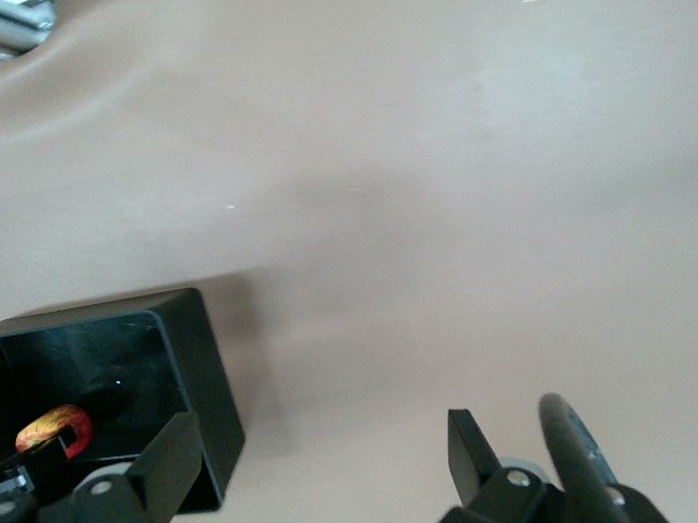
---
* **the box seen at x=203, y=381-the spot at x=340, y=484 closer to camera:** The box seen at x=203, y=381
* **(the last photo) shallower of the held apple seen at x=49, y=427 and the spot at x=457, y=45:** The spot at x=457, y=45
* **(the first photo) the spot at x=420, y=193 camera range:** 449mm
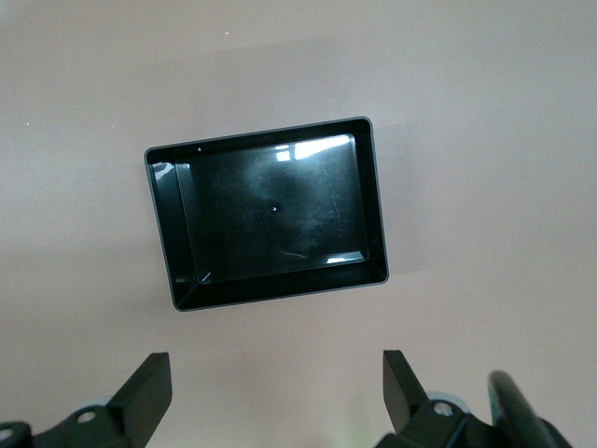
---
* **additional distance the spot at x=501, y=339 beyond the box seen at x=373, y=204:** 85mm
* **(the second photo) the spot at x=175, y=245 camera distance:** 570mm
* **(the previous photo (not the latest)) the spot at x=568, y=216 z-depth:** 435mm
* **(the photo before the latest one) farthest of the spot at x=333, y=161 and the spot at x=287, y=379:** The spot at x=287, y=379
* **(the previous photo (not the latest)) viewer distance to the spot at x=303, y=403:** 534mm
